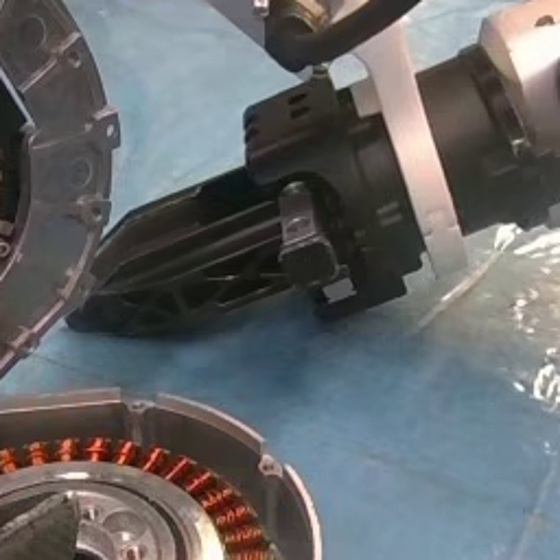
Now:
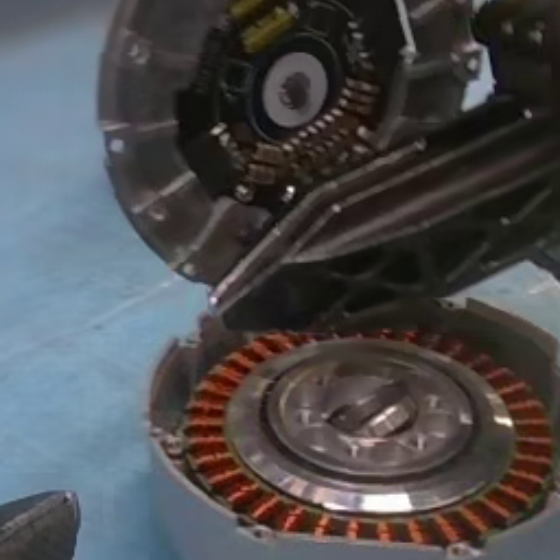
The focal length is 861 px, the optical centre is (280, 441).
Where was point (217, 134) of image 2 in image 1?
out of view
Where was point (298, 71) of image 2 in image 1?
out of view
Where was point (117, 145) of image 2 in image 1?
out of view
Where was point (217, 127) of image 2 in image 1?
out of view
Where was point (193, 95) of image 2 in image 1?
out of view
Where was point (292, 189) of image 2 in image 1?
out of view
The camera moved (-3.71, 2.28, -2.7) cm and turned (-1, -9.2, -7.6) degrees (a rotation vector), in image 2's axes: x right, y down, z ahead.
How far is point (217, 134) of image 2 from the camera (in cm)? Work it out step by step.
Match in image 1: out of view, so can't triangulate
Depth by eye ≈ 17.1 cm
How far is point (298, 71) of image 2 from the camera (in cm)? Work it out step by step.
Match in image 1: out of view, so can't triangulate
Depth by eye ≈ 17.2 cm
